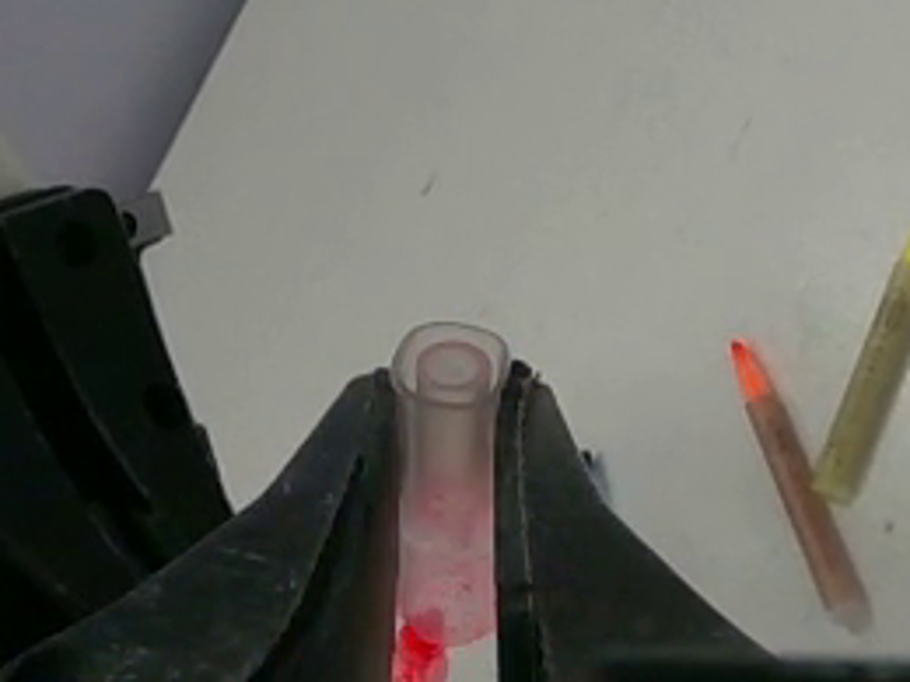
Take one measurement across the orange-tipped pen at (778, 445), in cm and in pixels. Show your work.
Actual size ~ 10.7 cm
Edges: (734, 340), (856, 626)
Size in pixels = sqrt((856 - 734)**2 + (626 - 340)**2) = 311 px
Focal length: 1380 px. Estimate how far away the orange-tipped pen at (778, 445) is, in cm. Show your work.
Distance = focal length * actual size / size in pixels = 1380 * 10.7 / 311 = 47.5 cm
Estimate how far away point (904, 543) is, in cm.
43.1
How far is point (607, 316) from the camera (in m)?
0.542
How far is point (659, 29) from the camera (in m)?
0.574
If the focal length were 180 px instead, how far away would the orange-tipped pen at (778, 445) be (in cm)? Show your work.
Distance = focal length * actual size / size in pixels = 180 * 10.7 / 311 = 6.2 cm
